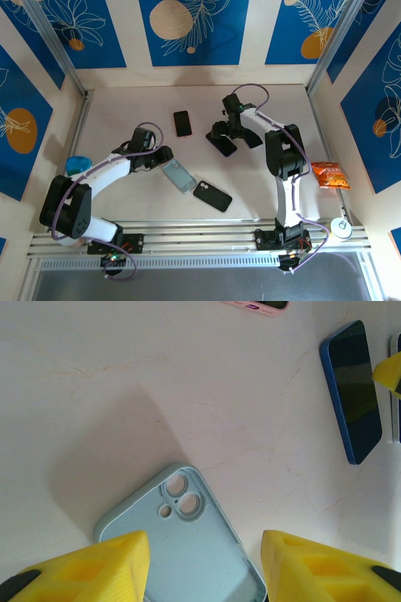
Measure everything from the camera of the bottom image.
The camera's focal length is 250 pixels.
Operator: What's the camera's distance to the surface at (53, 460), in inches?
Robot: 5.0 in
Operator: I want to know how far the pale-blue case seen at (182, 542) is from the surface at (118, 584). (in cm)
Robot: 11.4 cm
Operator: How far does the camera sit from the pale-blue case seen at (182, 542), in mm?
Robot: 173 mm
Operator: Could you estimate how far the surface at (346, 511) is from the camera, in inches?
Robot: 11.4 in
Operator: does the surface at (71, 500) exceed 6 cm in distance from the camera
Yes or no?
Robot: yes
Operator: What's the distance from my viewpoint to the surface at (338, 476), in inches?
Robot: 10.8 in
